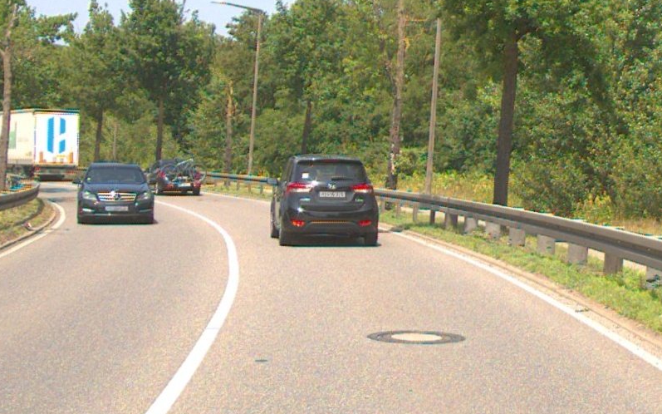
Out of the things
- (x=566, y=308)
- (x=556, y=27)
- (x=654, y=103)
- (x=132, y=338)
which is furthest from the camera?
(x=654, y=103)

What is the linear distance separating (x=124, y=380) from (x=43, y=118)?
7019 cm

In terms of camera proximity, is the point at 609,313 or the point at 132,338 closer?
the point at 132,338

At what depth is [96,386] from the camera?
9277 millimetres

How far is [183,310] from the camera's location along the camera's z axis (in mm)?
13778

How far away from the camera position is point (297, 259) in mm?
20456

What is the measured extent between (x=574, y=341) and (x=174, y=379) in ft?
12.1

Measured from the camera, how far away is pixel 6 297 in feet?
49.3

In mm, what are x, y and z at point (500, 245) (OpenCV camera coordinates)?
(2755, 599, 21728)

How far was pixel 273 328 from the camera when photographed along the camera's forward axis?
12318mm

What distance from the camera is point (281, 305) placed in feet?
46.7

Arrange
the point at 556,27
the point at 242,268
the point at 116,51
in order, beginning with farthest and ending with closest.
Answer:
the point at 116,51
the point at 556,27
the point at 242,268

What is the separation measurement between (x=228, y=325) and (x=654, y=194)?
22762 mm

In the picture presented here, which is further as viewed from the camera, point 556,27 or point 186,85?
point 186,85

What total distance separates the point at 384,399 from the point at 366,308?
204 inches

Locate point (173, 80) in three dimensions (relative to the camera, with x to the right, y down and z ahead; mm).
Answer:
(-8355, -6443, 72503)

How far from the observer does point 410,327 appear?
12.1 meters

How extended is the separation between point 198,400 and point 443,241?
52.8ft

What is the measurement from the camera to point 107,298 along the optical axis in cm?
1491

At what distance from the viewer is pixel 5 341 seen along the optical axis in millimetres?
11567

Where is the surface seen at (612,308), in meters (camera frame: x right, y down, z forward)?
(2.82, 0.97, 13.29)

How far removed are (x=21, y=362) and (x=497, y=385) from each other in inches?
142
